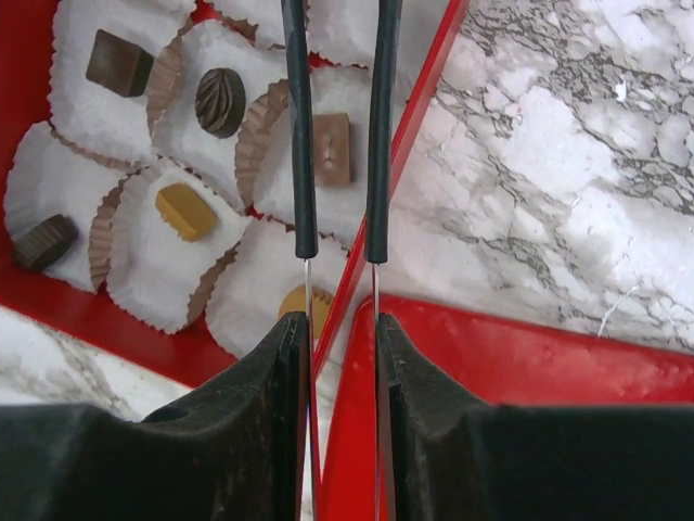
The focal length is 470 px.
> Which side of the photo is the chocolate at 119,65 not on, right or left? Format: JSON
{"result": "right"}
> If you were moving the chocolate at 119,65 instead, would you move it right or left, as the camera sees it, to put it dead centre? Format: JSON
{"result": "right"}
